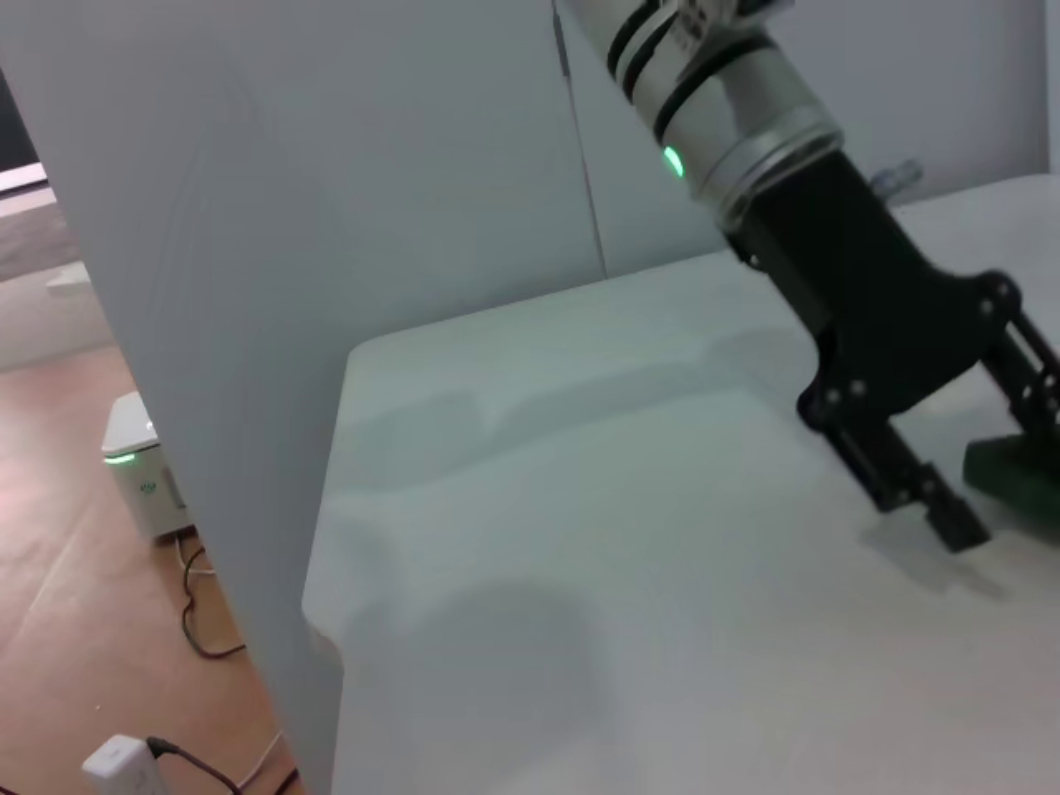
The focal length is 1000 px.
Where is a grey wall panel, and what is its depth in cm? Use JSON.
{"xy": [298, 250], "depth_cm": 71.7}
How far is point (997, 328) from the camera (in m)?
0.341
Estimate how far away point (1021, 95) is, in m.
0.786
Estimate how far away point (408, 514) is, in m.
0.494
